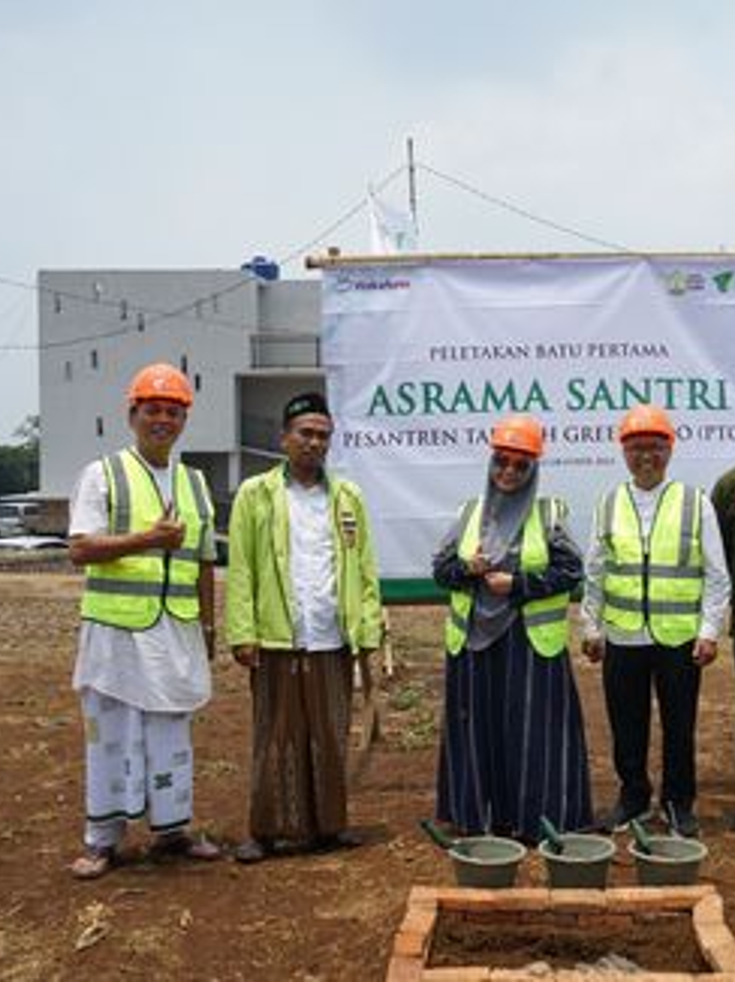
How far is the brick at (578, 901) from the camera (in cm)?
338.3
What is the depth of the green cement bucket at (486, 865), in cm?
361.1
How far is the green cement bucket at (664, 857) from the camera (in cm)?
366.0
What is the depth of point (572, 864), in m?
3.593
